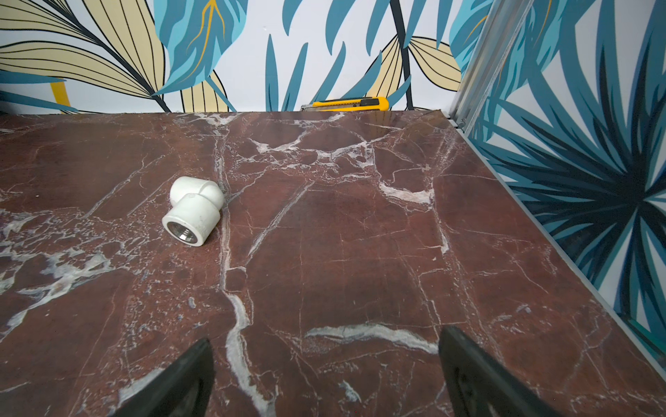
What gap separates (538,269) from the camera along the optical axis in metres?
0.223

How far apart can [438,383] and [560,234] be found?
274 mm

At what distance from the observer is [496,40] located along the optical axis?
0.362 m

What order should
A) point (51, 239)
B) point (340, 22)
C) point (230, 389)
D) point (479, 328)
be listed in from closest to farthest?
point (230, 389) < point (479, 328) < point (51, 239) < point (340, 22)

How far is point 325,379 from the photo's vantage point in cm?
16.1

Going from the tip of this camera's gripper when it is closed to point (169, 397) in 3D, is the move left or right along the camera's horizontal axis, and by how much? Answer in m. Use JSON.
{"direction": "left", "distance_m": 0.047}

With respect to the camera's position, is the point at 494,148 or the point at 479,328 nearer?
the point at 479,328

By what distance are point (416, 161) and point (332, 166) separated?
0.117 meters

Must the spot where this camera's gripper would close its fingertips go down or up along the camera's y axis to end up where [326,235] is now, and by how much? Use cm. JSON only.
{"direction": "up", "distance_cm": 2.2}

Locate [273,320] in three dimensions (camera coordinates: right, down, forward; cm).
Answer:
(-4.2, 8.5, 18.4)

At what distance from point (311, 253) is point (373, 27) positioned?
1.113 ft

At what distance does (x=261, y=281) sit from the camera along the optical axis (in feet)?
0.669

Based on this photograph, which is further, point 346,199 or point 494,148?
point 494,148

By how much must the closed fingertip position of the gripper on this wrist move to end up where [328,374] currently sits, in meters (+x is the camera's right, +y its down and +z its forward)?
(0.000, 0.059, 0.068)

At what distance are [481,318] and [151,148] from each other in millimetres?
417

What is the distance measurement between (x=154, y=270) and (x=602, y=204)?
463mm

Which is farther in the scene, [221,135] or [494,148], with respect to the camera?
[494,148]

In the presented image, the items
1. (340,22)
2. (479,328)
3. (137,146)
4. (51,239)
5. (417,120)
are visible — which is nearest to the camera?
(479,328)

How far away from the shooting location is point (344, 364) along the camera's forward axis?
0.549ft

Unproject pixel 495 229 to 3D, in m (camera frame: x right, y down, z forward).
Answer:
(0.182, 0.025, 0.252)

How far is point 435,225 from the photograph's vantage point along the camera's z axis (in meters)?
0.254

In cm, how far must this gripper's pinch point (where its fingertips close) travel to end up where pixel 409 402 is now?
10.8

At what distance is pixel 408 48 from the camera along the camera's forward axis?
0.383 metres

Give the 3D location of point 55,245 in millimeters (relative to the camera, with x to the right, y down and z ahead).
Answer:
(-253, 35, 217)

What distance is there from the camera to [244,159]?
1.017 feet

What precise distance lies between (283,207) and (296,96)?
0.242 m

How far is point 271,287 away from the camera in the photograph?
0.201 metres
